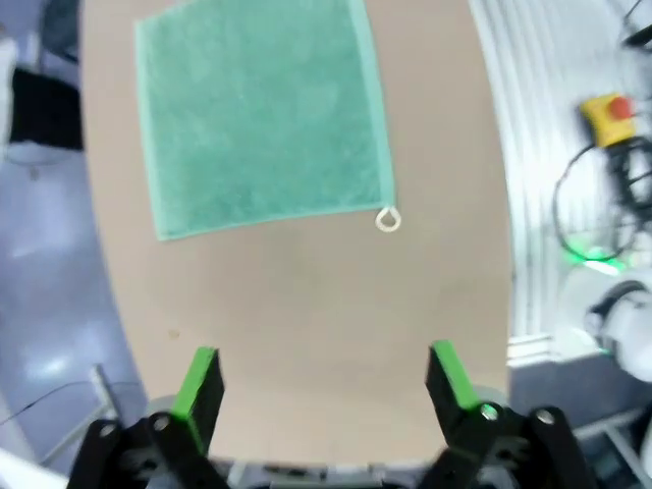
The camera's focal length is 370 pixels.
When you look at this picture and think about how far things are from the camera, which would you say is nearer, the surface at (x=355, y=413) or the surface at (x=311, y=129)? It's the surface at (x=311, y=129).
How much farther from the camera is the surface at (x=35, y=302) than the surface at (x=569, y=192) (millimetres)? It's 1211 millimeters farther away.
camera to the surface at (x=180, y=101) distance pls
Use millimetres. About 457 millimeters from the camera.
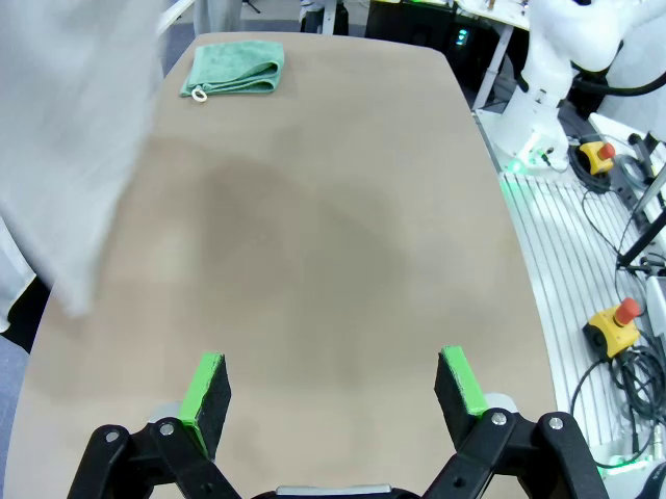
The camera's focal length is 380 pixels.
When you look at this picture and think about how far things are from the camera, which would you say is nearer, the surface at (x=319, y=318) or the surface at (x=430, y=201)? It's the surface at (x=319, y=318).
How much farther from the camera is the surface at (x=510, y=86) than the surface at (x=482, y=296) (millimetres)? It's 2031 millimeters farther away.
camera to the surface at (x=218, y=460) distance pls
Use millimetres. About 297 millimeters from the camera.
